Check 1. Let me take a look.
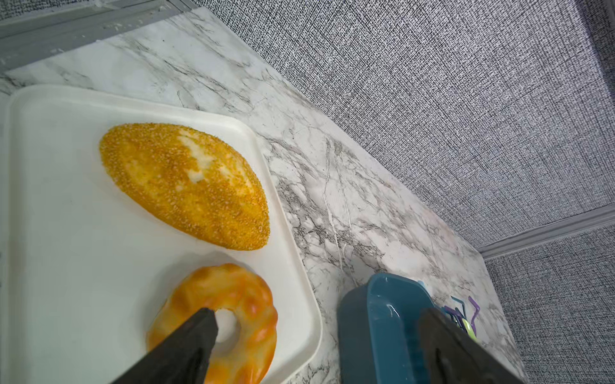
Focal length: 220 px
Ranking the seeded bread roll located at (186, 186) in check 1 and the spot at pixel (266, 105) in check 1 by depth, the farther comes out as the spot at pixel (266, 105) in check 1.
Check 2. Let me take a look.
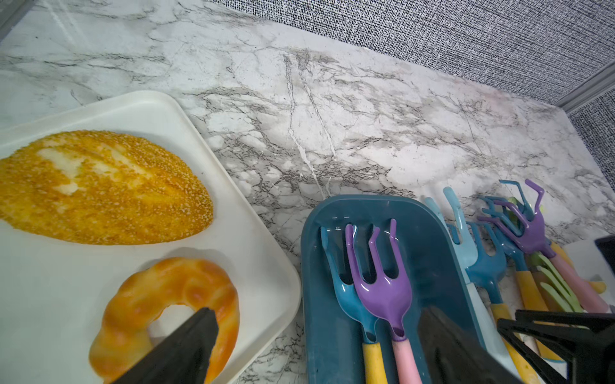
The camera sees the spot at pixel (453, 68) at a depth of 50 centimeters.
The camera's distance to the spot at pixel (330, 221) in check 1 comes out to 36 centimeters.
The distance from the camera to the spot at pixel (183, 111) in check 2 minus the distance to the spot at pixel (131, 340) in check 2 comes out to 10 centimeters.
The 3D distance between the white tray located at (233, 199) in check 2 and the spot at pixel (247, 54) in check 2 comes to 24 centimeters.
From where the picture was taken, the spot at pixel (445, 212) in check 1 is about 72 centimeters away.
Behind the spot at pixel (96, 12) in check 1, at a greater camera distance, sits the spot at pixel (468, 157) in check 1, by 30 centimeters.
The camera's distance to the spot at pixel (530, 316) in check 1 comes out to 66 centimeters.
